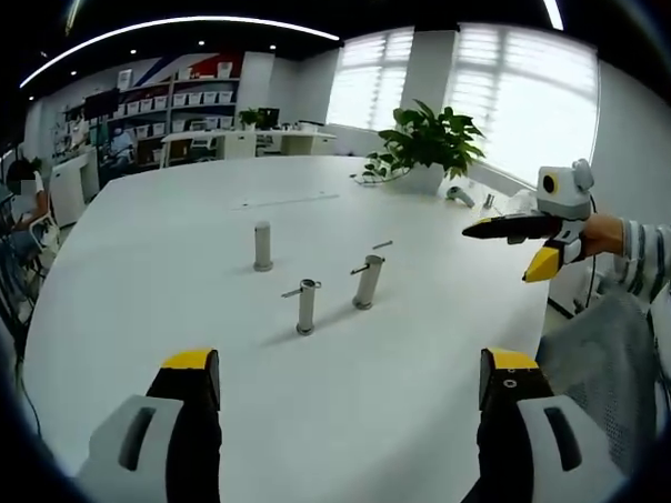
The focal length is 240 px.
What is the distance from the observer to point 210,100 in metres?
3.670

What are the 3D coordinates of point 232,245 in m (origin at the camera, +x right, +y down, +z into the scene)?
(-0.164, -0.009, 0.351)

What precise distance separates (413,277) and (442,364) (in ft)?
0.527

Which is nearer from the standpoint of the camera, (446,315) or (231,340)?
(231,340)

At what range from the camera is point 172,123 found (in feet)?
11.296

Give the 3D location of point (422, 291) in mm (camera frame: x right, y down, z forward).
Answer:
(125, 58, 320)

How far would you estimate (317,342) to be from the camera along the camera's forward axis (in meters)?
0.224

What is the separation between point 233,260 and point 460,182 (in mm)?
1421

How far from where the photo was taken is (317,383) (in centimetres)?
18.4

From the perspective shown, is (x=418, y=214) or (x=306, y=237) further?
(x=418, y=214)

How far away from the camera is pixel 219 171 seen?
737 mm

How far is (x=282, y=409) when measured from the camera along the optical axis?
0.157m

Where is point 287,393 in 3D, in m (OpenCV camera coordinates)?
(-0.042, 0.121, 0.171)

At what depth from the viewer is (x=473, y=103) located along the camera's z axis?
1822 millimetres

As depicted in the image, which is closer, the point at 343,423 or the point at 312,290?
the point at 343,423

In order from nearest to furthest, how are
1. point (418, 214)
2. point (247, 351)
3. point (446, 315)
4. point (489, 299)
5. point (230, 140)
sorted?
point (247, 351), point (446, 315), point (489, 299), point (418, 214), point (230, 140)

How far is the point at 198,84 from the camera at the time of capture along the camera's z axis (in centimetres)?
333.4

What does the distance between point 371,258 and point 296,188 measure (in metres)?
0.462

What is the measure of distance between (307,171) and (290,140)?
10.484 ft

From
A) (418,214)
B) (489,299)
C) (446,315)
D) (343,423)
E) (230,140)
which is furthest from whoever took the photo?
(230,140)

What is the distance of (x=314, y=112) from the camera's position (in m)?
4.175

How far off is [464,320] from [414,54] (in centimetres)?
331.3

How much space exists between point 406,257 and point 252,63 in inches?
225.41
